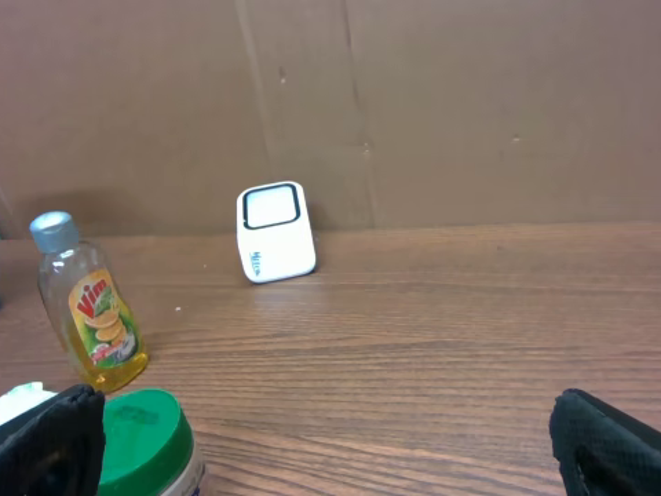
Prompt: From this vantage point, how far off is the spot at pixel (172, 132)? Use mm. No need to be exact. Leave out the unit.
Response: 698

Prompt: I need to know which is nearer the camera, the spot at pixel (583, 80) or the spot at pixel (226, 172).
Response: spot at pixel (583, 80)

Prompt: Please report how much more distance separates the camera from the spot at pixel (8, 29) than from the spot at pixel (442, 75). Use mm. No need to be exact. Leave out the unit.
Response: 178

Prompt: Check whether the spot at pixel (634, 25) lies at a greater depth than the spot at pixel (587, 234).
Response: No

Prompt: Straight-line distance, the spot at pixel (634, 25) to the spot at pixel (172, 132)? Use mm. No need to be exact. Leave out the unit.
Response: 615

